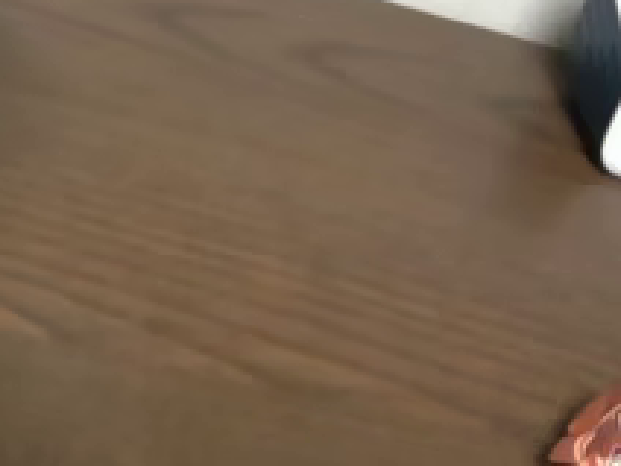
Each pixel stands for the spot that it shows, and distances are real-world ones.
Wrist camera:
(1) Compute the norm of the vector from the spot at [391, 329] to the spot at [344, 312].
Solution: Approx. 1.9 centimeters.
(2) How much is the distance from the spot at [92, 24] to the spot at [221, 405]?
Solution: Approx. 23.6 centimeters.
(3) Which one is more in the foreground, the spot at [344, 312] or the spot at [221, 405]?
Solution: The spot at [221, 405].
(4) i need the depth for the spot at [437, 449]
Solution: Approx. 32.3 centimeters.
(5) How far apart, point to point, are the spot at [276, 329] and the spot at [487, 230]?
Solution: Approx. 13.4 centimeters.
